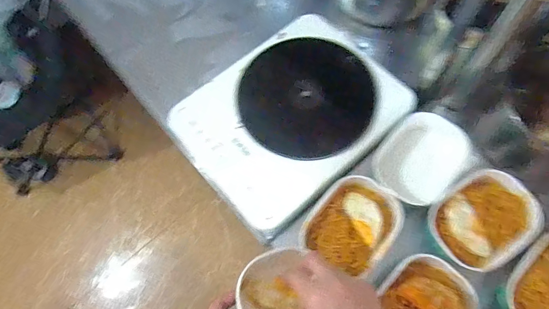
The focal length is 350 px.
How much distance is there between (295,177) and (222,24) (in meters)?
0.38

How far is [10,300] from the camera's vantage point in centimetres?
117.9

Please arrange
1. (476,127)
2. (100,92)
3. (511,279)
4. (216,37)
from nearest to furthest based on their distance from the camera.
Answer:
(511,279) < (476,127) < (216,37) < (100,92)

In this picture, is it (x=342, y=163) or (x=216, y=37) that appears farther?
(x=216, y=37)

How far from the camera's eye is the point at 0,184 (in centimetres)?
130.1

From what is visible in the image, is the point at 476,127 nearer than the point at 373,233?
No

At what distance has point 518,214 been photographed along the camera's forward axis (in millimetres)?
444

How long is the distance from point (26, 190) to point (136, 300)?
608 millimetres

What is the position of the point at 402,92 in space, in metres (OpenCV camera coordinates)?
(0.197, -0.095, 0.529)

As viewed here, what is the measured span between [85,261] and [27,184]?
389mm

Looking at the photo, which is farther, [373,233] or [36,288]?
[36,288]

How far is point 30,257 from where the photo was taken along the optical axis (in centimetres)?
121.1

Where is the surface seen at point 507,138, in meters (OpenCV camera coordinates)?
(0.337, -0.023, 0.494)

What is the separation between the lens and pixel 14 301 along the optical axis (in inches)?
46.34

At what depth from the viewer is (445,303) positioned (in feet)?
1.32

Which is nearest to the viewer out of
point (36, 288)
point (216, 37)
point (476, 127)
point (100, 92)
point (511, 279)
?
point (511, 279)

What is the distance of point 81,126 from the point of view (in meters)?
1.39

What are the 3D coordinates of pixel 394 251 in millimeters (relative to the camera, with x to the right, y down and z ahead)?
(174, 141, 501)

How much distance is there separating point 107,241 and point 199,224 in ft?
1.05

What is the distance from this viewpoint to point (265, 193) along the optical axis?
491 millimetres

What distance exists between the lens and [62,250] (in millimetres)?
1222

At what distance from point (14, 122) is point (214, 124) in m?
1.06

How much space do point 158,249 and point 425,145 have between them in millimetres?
997
